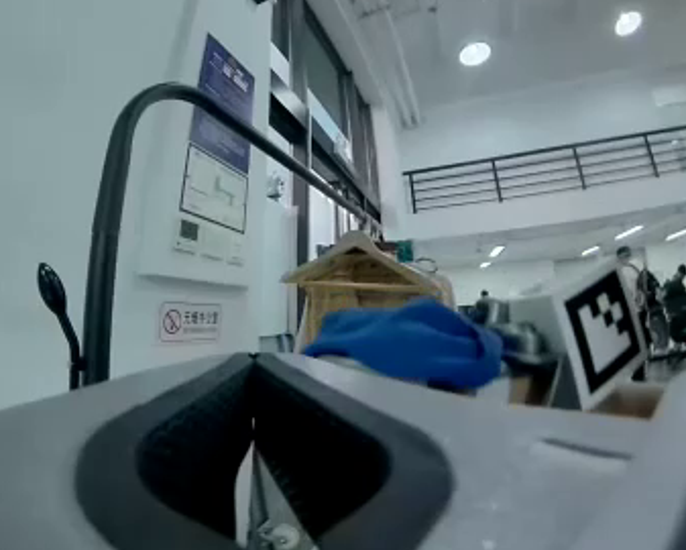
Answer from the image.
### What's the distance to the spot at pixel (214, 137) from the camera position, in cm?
83.0 centimeters

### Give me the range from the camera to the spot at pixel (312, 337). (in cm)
110.9 centimeters

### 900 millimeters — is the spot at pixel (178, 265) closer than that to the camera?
Yes

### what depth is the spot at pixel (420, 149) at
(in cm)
556.6 centimeters

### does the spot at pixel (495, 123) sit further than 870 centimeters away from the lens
No

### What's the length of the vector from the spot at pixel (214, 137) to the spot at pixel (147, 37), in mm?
373 millimeters

